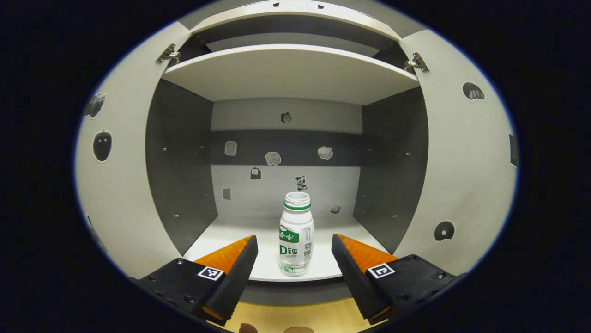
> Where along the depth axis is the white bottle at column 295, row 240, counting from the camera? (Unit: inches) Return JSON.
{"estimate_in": 7.3}
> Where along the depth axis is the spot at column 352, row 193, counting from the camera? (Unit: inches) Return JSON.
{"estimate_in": 18.8}
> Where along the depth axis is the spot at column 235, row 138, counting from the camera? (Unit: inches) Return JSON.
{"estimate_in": 16.4}
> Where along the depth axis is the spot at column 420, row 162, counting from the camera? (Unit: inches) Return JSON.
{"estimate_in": 8.1}
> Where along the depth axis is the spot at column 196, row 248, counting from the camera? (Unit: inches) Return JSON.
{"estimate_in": 10.2}
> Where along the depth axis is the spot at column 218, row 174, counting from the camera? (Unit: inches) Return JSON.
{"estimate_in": 16.9}
